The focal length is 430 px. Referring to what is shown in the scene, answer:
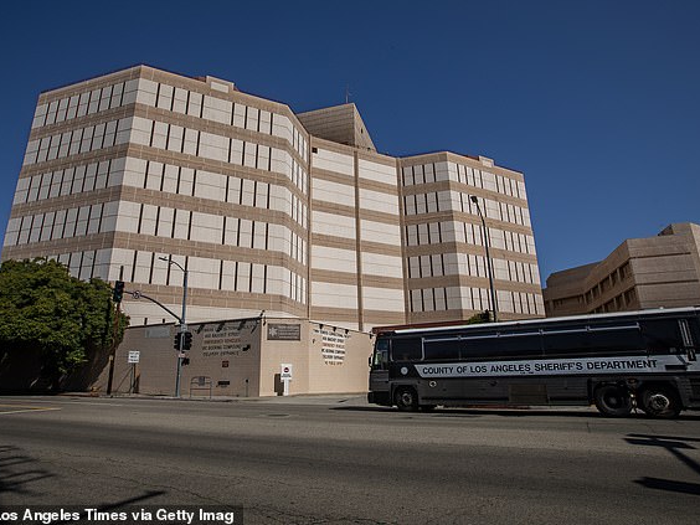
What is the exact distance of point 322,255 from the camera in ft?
156

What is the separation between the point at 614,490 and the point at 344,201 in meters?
47.0

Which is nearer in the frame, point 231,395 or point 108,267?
point 231,395

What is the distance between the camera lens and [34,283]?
31.1 m

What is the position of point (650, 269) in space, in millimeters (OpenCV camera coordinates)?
(33407, 828, 46247)

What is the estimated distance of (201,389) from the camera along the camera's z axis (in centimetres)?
3001

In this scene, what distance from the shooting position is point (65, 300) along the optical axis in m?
30.7

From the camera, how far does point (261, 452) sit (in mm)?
7528

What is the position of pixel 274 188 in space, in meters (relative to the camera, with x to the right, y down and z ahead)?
(-7.61, -7.59, 43.83)

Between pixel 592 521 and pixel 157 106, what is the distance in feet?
155

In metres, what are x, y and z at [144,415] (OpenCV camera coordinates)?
(-6.74, 5.02, 14.30)

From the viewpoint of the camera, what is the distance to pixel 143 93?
4205 centimetres

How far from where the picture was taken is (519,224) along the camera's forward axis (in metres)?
55.0

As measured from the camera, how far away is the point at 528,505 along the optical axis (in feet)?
14.3

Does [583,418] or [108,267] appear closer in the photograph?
[583,418]

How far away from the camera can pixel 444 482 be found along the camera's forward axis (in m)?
5.35

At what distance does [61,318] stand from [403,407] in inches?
1030

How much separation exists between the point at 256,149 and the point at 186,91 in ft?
29.3

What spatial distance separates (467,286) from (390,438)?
40.7 m

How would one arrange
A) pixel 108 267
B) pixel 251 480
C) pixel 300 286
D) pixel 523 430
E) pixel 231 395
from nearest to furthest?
1. pixel 251 480
2. pixel 523 430
3. pixel 231 395
4. pixel 108 267
5. pixel 300 286

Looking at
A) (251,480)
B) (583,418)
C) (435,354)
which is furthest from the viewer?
(435,354)

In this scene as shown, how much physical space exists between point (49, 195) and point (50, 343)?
18.5 m

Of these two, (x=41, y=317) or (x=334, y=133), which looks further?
(x=334, y=133)
